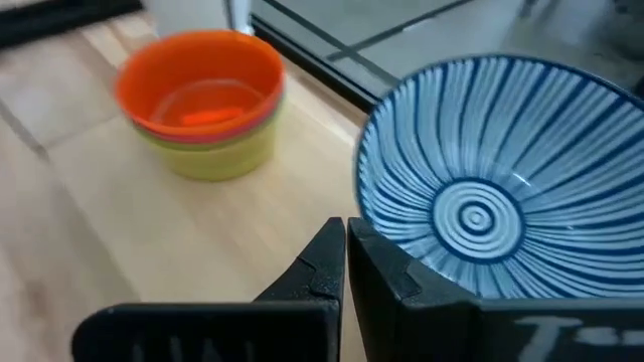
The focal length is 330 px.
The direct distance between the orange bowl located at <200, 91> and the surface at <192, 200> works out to 10.0 cm.
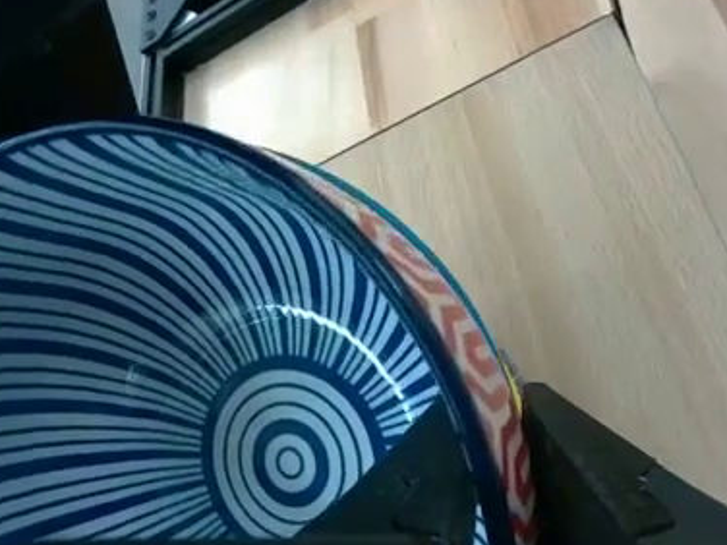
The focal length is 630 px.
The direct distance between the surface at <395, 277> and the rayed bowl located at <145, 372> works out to 9.2 cm.
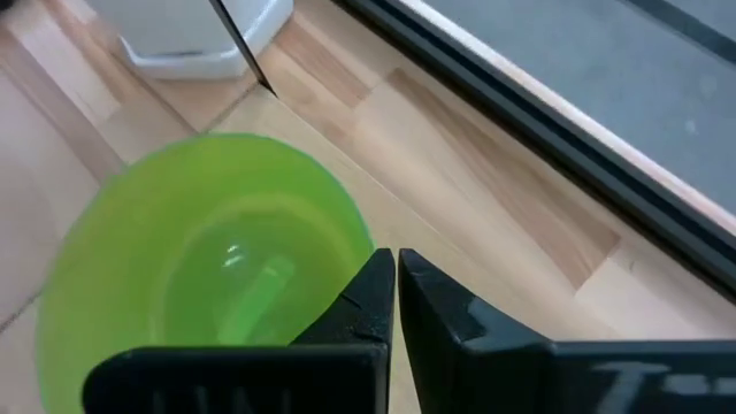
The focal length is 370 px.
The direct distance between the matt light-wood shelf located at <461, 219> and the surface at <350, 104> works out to 10.1 cm.
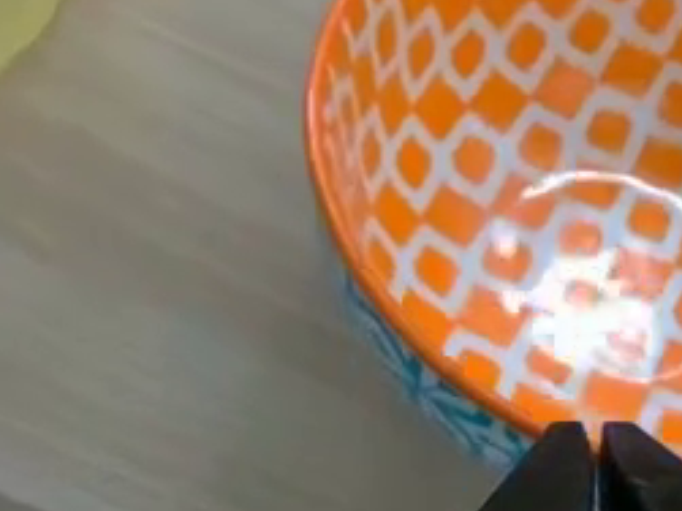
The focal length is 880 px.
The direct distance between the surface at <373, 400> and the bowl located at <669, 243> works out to 8.0 cm.
